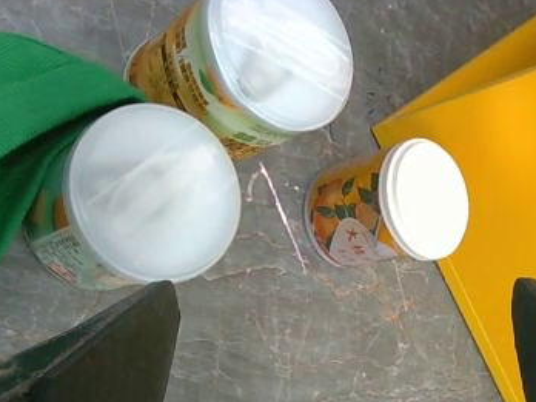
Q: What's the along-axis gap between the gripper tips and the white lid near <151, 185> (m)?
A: approximately 0.069 m
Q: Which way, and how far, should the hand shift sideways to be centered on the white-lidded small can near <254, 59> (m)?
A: 0.035 m left
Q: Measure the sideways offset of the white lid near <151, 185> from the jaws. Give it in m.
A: 0.070 m left
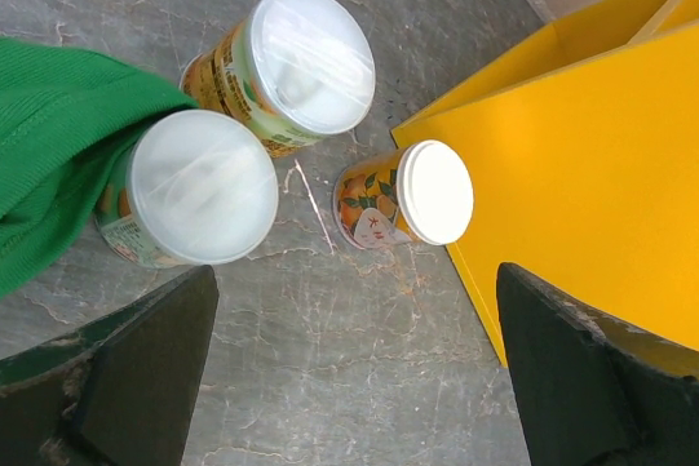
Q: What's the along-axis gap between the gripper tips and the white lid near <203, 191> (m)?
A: approximately 0.063 m
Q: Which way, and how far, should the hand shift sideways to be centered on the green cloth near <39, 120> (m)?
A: 0.125 m left
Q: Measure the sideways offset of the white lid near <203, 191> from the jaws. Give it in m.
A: 0.064 m left
